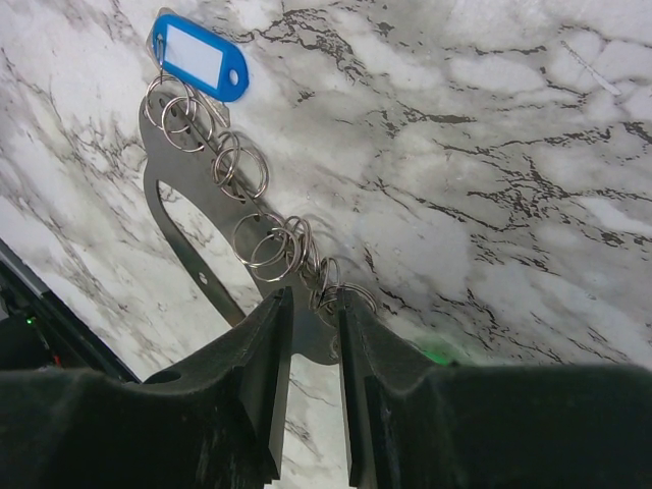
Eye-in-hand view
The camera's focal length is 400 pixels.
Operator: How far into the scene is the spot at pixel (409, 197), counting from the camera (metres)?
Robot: 0.133 m
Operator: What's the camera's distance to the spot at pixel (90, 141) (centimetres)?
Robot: 23.3 cm
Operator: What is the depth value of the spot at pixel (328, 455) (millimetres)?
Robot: 220 mm
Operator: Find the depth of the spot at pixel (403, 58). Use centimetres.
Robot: 11.6 cm
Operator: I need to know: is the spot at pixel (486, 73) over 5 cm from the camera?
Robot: yes
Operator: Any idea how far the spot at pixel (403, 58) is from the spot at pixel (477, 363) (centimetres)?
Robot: 10.5 cm
